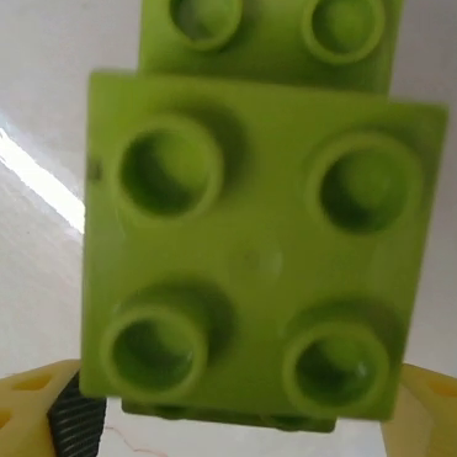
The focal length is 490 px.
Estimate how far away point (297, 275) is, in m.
0.064
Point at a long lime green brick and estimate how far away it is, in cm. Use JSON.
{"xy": [262, 16], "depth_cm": 6.5}
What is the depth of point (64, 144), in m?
0.140
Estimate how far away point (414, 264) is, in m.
0.063
